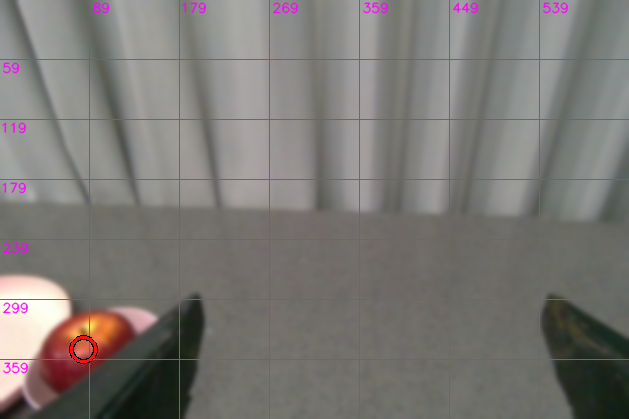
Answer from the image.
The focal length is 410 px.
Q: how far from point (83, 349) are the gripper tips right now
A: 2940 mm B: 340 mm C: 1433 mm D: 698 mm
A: B
